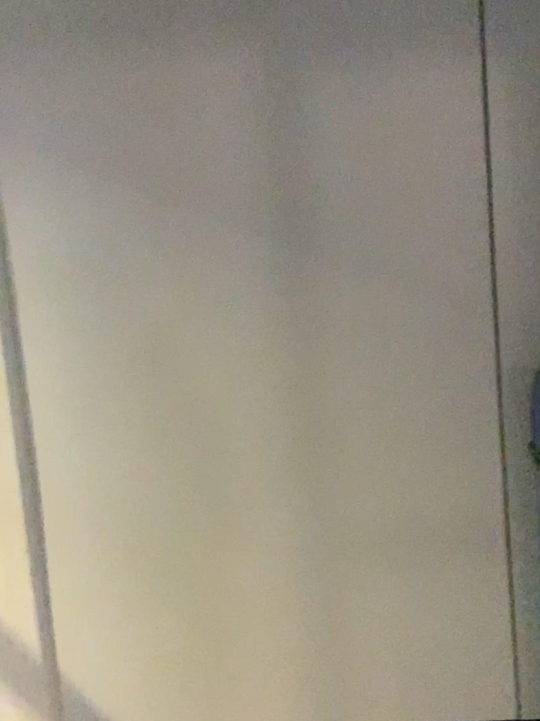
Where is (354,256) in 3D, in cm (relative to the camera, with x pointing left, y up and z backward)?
(-22, 26, -262)

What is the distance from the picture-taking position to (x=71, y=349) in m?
2.73

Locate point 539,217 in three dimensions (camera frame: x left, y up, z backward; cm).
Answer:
(-67, 36, -256)

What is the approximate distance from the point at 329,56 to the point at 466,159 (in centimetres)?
42

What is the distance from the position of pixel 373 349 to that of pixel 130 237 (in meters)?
0.69

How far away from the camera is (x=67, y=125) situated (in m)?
2.62

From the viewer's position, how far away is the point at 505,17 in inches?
97.7

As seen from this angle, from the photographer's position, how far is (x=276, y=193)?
2613 mm

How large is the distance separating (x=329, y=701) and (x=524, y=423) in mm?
943

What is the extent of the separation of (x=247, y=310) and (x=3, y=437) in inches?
28.6

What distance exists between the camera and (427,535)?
2728 mm

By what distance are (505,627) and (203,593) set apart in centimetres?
81

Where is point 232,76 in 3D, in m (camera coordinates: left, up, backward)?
(0.09, 0.71, -2.57)

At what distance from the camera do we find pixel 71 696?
2.88 m

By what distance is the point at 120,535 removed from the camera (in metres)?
2.80

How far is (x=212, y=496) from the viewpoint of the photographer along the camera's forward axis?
2.76 metres

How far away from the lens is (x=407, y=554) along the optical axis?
8.99ft
